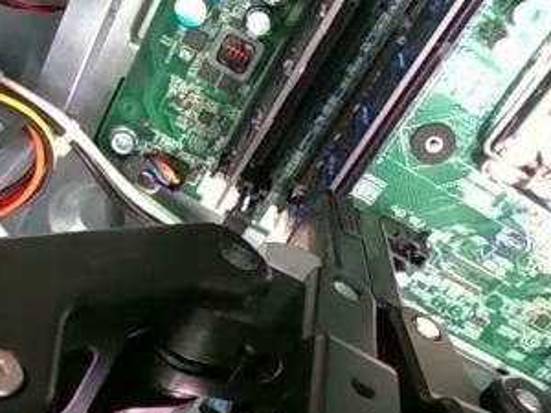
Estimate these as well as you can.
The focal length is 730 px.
Comparing the spot at pixel (x=478, y=322) with the spot at pixel (x=226, y=66), the nearer to the camera is the spot at pixel (x=226, y=66).
The photo places the spot at pixel (x=535, y=268) at a depth of 21.6 cm.
Comparing the spot at pixel (x=199, y=364) and the spot at pixel (x=138, y=127), the more distant object is the spot at pixel (x=138, y=127).
The estimated depth of the spot at pixel (x=294, y=408) from the camera is 8.7 cm.
The spot at pixel (x=417, y=44) has a depth from the camera of 18.0 cm.
The spot at pixel (x=226, y=66) and the spot at pixel (x=138, y=127) are 3.3 cm apart.
The distance from the spot at pixel (x=417, y=44) to the spot at pixel (x=199, y=364) is 10.5 cm.
